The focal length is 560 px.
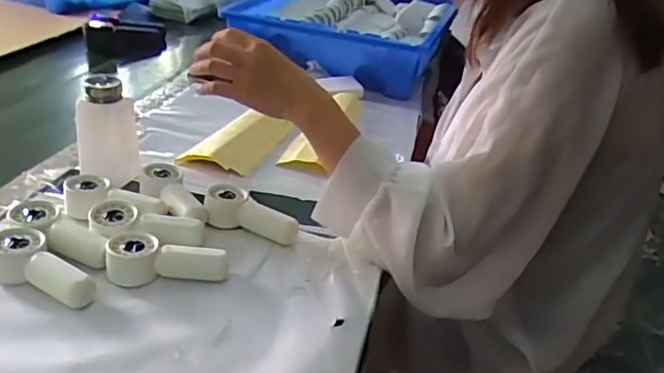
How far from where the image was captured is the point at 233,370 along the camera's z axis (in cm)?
44.4

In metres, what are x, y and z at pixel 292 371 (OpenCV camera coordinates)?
(-0.031, 0.147, 0.447)

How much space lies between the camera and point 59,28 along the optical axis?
133.0cm

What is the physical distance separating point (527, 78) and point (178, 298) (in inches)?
14.86

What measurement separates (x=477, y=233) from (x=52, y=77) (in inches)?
37.54

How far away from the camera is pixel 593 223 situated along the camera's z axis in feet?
2.065

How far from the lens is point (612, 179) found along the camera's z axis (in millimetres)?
608

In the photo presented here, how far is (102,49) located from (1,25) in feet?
1.192

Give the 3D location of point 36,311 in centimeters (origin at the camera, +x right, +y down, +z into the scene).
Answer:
(-25.2, 10.7, 47.7)

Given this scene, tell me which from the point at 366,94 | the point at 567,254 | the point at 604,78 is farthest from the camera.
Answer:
the point at 366,94

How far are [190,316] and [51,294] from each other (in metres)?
0.123

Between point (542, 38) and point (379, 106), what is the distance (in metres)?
0.489

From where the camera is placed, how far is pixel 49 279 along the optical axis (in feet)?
1.611

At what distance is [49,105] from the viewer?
1.123 meters

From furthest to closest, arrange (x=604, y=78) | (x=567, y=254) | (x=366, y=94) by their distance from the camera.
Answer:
(x=366, y=94) → (x=567, y=254) → (x=604, y=78)

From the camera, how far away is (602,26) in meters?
0.513

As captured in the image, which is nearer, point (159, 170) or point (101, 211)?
point (101, 211)

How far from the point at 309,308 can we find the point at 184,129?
0.441m

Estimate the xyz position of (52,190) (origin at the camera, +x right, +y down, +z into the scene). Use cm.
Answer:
(-32.2, 0.4, 64.5)

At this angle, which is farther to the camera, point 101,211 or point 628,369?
point 628,369

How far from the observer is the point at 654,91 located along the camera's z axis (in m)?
0.565

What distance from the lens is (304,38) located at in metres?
1.033
